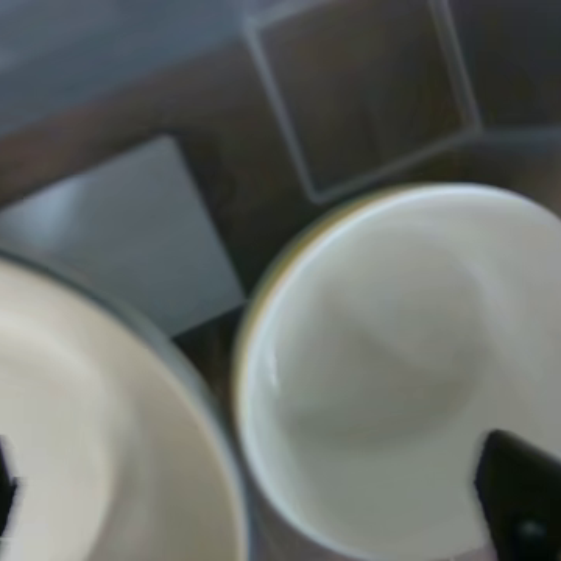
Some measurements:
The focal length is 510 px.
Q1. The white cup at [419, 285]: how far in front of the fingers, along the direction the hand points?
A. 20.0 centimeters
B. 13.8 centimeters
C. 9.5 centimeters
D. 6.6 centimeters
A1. C

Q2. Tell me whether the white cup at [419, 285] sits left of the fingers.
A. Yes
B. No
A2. B

